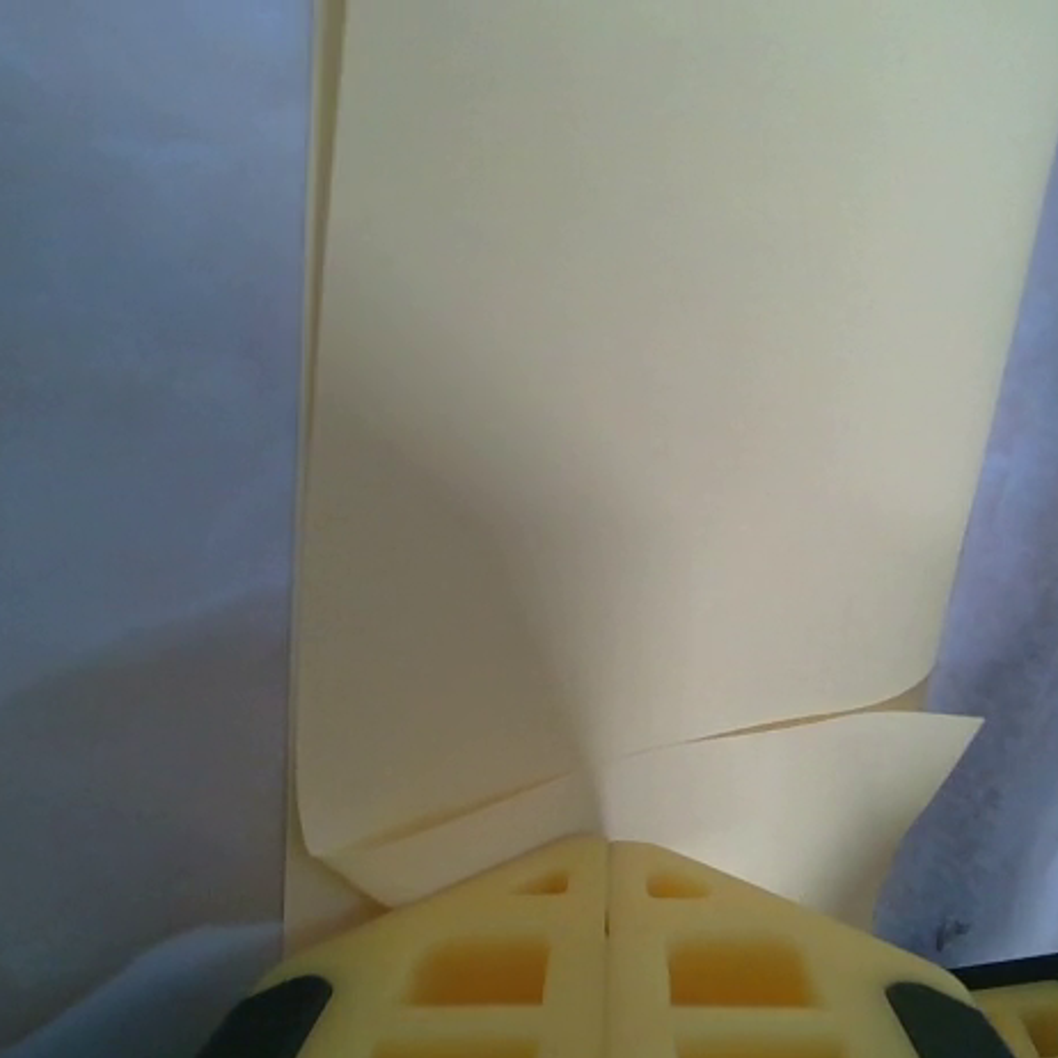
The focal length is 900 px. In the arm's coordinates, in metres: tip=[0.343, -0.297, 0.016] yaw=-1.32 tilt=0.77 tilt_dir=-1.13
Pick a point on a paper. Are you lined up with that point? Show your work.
Paper: pixel (662, 346)
Going straight down, the gripper lands at: (596, 877)
Offset right in the picture ≈ 0.005 m
Offset up in the picture ≈ 0.056 m
Picture right, in the arm's axes = (cos(yaw), sin(yaw)) = (cos(-1.32), sin(-1.32)) = (0.248, -0.969)
Picture up, in the arm's axes = (-sin(yaw), cos(yaw)) = (0.969, 0.248)
Move = offset right × picture right + offset up × picture up = 0.005 × (0.248, -0.969) + 0.056 × (0.969, 0.248) = (0.056, 0.009) m
Target = tip + move = (0.343, -0.297) + (0.056, 0.009) = (0.399, -0.288) m
Distance to move = √(0.056² + 0.009²) = 0.057 m
Lined up (within 0.02 m)? 0.057 ≥ 0.02, so no
